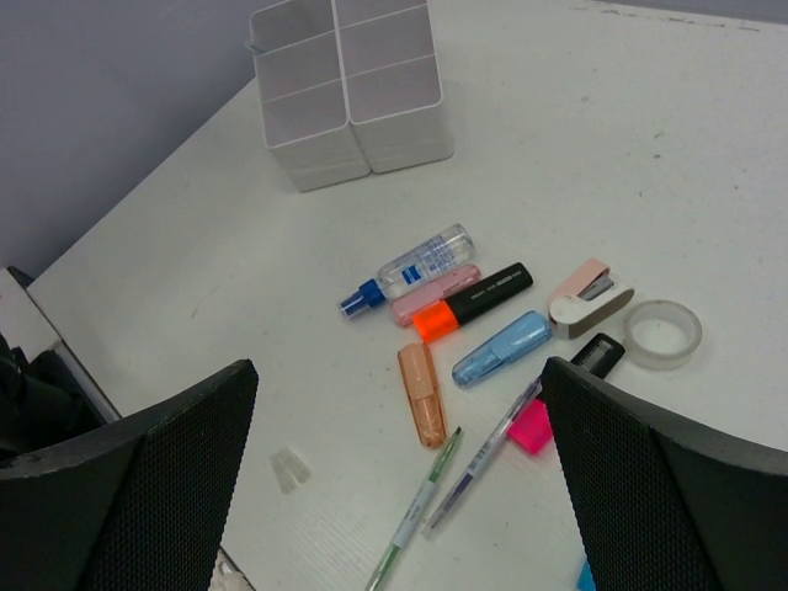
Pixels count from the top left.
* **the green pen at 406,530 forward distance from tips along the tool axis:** 11 mm
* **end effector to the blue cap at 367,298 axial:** 193 mm
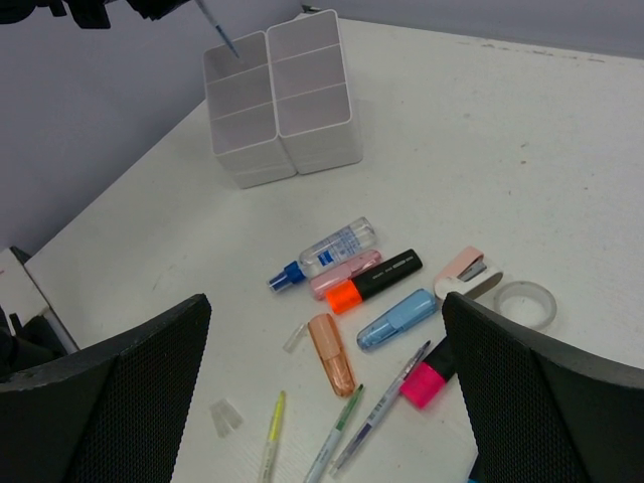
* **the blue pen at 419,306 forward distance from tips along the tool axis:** 117 mm
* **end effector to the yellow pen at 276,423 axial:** 28 mm
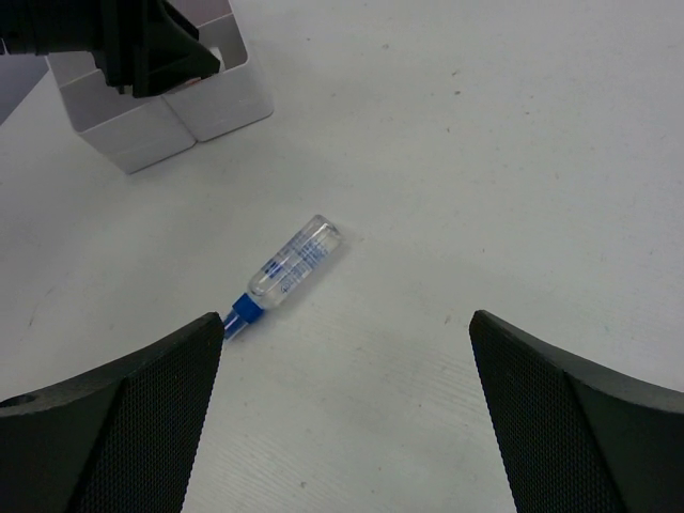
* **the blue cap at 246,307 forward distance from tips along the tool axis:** 108 mm
